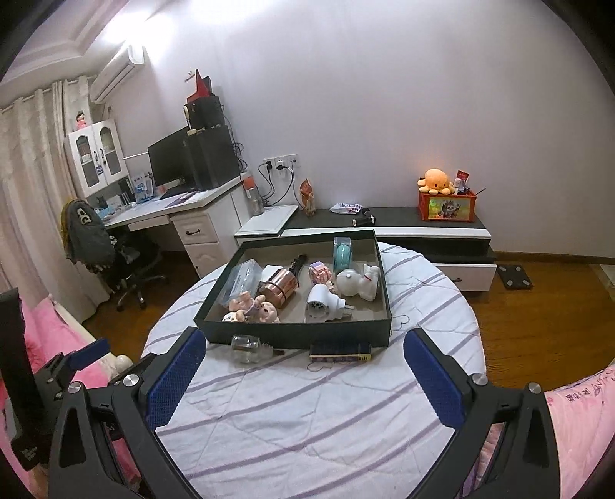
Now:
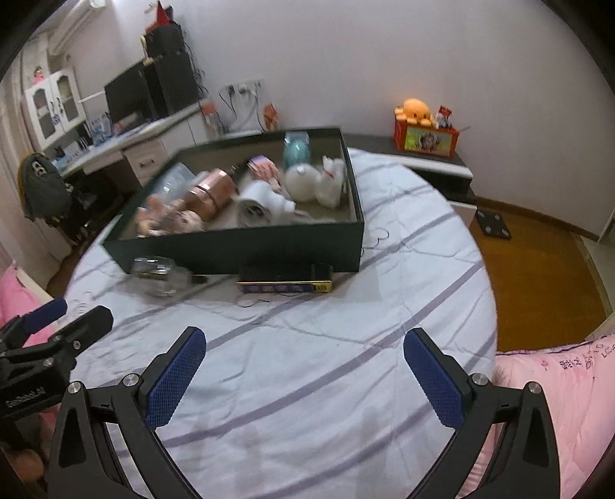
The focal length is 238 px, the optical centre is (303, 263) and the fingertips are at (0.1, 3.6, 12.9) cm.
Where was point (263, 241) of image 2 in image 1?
[327, 331]
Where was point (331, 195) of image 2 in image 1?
[370, 293]
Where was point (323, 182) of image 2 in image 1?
[363, 284]
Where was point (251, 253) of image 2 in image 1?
[317, 337]
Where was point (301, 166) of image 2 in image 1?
[348, 272]
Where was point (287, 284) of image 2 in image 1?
[342, 357]
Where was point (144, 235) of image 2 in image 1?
[238, 320]
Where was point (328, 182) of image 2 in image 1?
[368, 284]
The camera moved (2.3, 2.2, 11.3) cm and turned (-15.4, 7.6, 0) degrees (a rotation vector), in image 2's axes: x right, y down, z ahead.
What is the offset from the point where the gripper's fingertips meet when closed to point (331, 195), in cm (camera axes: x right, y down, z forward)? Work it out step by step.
In image 1: (370, 293)
Lens distortion: too large to triangulate
Estimated depth ≈ 24.2 cm
Right of the camera ≈ 3.0 cm
Down from the camera ≈ -7.1 cm
From the fingertips = (right, down, depth) - fingertips = (3.0, -7.1, 24.2) - (0.1, 3.6, 12.9) = (2.9, -10.7, 11.3) cm
Is that point where the fingertips would close? no
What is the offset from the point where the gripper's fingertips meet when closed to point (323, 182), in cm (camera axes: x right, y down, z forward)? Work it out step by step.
In image 1: (363, 284)
Lens distortion: too large to triangulate
Estimated depth ≈ 23.6 cm
Right of the camera ≈ 2.1 cm
Down from the camera ≈ -8.4 cm
From the fingertips = (right, down, depth) - fingertips = (2.1, -8.4, 23.6) - (0.1, 3.6, 12.9) = (2.0, -12.0, 10.7) cm
Is that point where the fingertips would close? no
